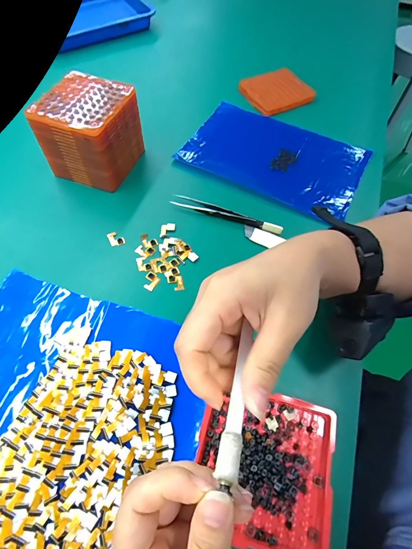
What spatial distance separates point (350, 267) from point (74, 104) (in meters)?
0.31

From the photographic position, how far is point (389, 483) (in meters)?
0.23

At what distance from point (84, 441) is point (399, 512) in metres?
0.23

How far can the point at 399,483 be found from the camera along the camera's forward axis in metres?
0.22

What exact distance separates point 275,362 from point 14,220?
1.070ft

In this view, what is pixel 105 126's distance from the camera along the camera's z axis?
0.30 m

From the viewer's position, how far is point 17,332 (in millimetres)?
266

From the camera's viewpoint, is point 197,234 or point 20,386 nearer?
point 20,386

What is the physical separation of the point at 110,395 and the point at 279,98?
17.86 inches

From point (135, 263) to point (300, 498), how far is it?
240mm

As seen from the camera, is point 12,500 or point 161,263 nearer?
point 12,500

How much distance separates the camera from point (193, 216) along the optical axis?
332mm

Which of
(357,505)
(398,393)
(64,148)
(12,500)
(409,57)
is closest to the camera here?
(12,500)

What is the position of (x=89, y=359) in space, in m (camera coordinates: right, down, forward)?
(-0.101, 0.073, 0.253)

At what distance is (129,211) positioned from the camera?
338 mm

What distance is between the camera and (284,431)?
0.23 m

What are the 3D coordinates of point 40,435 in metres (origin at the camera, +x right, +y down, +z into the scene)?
(-0.127, 0.124, 0.226)

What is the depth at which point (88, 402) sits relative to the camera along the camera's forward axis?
23.8 cm

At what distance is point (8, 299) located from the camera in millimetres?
279

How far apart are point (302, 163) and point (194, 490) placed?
375 mm

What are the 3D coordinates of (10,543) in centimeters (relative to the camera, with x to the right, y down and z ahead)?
(-13.1, 18.0, 19.6)

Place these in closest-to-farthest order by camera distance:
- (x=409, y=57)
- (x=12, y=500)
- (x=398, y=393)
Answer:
(x=12, y=500) → (x=398, y=393) → (x=409, y=57)

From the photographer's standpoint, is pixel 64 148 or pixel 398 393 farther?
pixel 64 148
